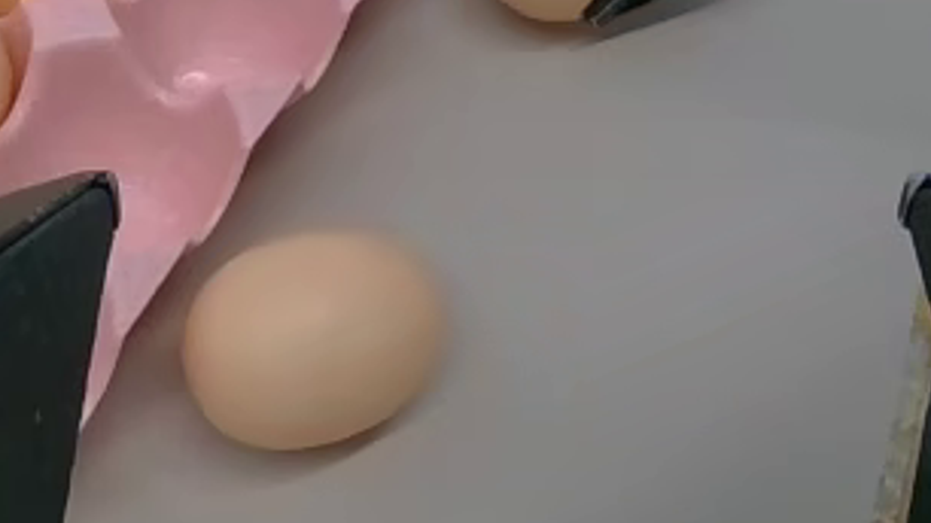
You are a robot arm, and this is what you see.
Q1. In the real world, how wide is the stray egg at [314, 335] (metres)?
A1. 0.047 metres

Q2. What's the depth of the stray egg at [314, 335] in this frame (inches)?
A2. 7.7 inches

